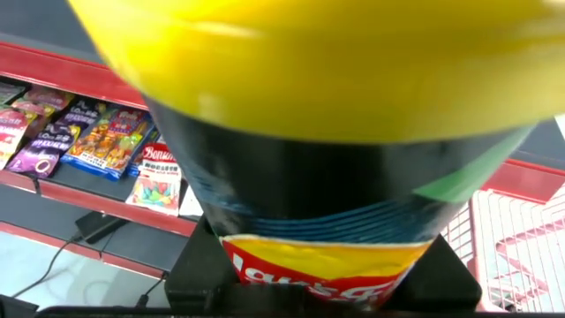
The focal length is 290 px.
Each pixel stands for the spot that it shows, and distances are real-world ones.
Question: Could you work out the distance between the spot at pixel (30, 24) and the spot at pixel (17, 105)? Roughly is fine. Don't use digits.
Answer: Five hundred eighty-nine millimetres.

Question: Judge whether the spot at pixel (17, 105) lies more than 1700 millimetres away from the camera.
Answer: No.

Question: What's the distance to the spot at pixel (26, 112) from the camera position? Roughly is fine. Don't use digits.
Answer: Seven hundred sixty-seven millimetres.

Question: How far are the spot at pixel (26, 112) and the spot at pixel (65, 277) from each other? Roughly is fine. Don't use digits.
Answer: Five hundred ninety-six millimetres.

Question: Give me the direct distance from the spot at pixel (91, 193) to the spot at pixel (86, 292). Roughly is fine. Don't use digits.
Answer: Five hundred thirty-seven millimetres.

Question: I'm trying to tell which is farther from the camera, the spot at pixel (91, 193) or the spot at pixel (86, 292).
Answer: The spot at pixel (86, 292).

Question: Of the spot at pixel (125, 154) and the spot at pixel (30, 24), which is a longer way from the camera?
Answer: The spot at pixel (125, 154).

